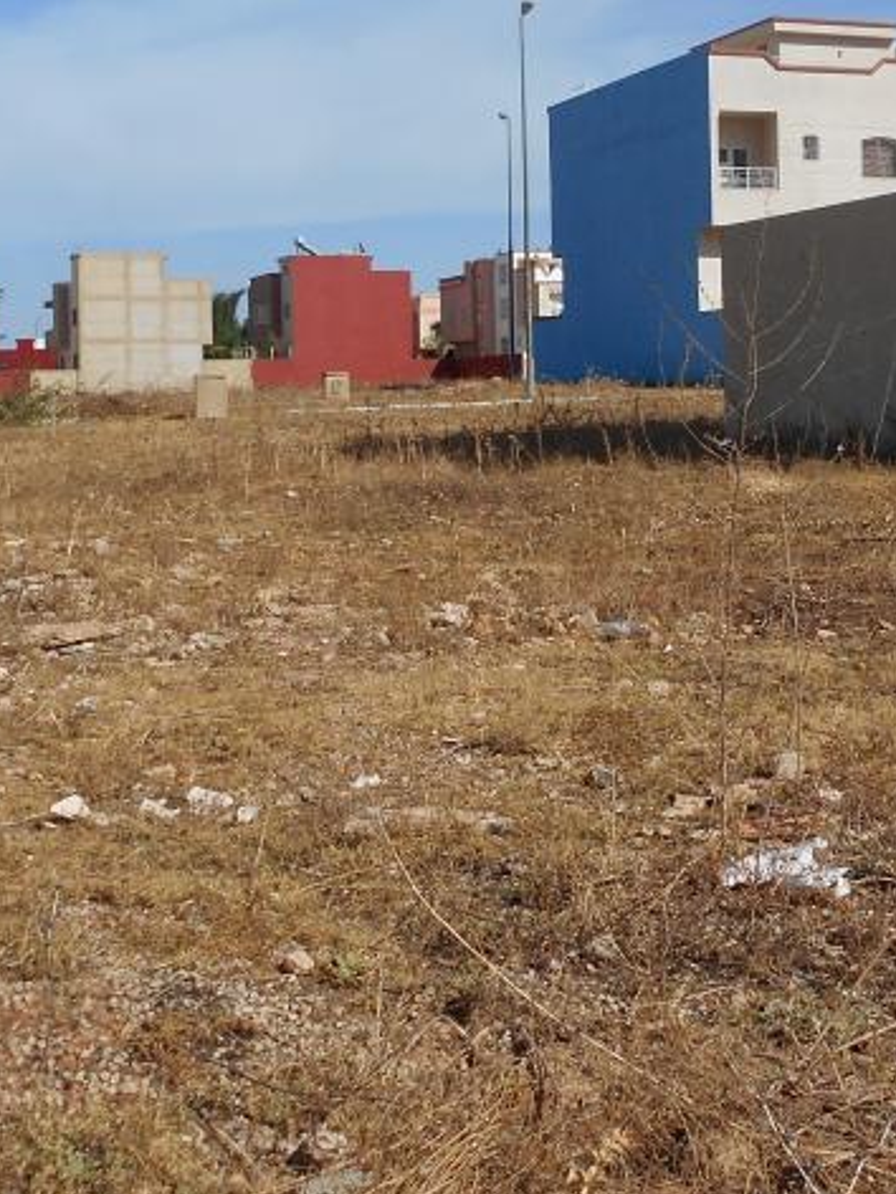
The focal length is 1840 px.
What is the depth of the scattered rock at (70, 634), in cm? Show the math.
Endpoints: (32, 643), (118, 631)
Physical span ~ 37.5 cm
Span in the image = sqrt((118 - 32)**2 + (643 - 631)**2) = 87 px
Depth = focal length * physical span / span in the image = 1840 * 37.5 / 87 = 793.1 cm
